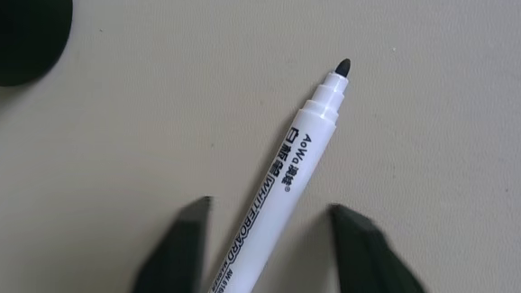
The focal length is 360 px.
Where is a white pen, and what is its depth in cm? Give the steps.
Pixel: (272, 209)
Endpoints: (255, 194), (291, 212)
Size in the image = √((291 - 255)² + (212 - 194)²) = 40 px
Physical size ≈ 1.4 cm
Distance = focal length · physical size / size in the image = 360 · 1.4 / 40 = 12.6 cm
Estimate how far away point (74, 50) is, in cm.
14.6
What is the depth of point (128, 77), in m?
0.143
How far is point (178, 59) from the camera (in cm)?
13.8
